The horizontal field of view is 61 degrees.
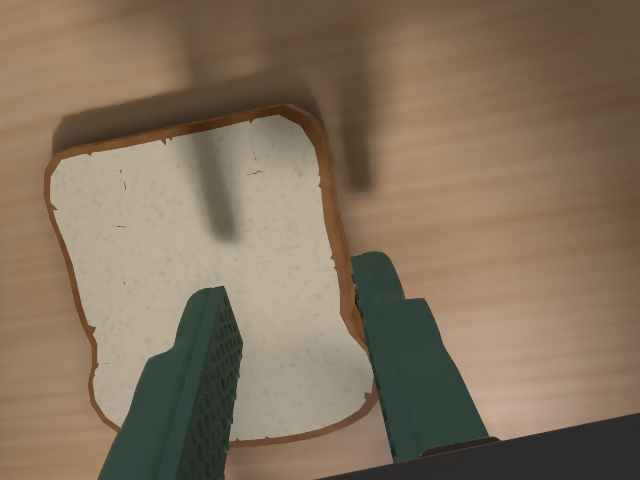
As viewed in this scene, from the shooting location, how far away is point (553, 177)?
166 mm

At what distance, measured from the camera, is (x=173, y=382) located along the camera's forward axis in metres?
0.11

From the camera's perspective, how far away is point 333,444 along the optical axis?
201 millimetres

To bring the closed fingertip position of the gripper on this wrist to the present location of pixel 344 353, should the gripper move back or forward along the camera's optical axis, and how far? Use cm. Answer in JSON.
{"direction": "forward", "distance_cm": 2.6}

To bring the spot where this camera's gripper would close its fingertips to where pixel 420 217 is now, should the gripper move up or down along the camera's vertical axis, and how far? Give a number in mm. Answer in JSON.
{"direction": "up", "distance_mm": 24}

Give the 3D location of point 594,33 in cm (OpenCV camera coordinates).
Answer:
(7.9, -5.9, 15.5)

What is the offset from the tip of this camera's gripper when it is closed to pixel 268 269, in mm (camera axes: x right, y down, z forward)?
(-10, -7, 24)

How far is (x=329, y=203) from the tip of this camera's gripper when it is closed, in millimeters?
34

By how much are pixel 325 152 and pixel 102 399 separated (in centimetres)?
12.4

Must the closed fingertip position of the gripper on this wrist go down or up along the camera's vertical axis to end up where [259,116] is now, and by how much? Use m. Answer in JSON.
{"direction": "up", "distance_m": 0.055}

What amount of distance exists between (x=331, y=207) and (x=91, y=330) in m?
0.10

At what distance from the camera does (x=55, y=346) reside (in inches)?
8.42

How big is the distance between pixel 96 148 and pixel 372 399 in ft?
0.40

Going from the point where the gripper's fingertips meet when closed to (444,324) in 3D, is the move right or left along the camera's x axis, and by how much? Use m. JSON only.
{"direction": "right", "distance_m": 0.049}

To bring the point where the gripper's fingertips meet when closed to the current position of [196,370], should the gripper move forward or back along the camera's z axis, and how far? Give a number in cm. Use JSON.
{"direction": "back", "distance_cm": 3.9}

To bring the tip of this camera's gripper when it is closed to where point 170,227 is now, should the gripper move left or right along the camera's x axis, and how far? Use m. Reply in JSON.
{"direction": "left", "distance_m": 0.043}

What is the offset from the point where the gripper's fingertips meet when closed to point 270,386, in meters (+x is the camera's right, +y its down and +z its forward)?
(-0.010, 0.033, 0.034)

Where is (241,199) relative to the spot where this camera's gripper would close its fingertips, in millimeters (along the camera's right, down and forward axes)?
(-18, -30, 21)

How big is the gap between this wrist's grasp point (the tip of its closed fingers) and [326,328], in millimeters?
30

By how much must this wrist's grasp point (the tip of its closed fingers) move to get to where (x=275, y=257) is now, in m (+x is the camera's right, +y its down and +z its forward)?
(-0.007, -0.011, 0.023)
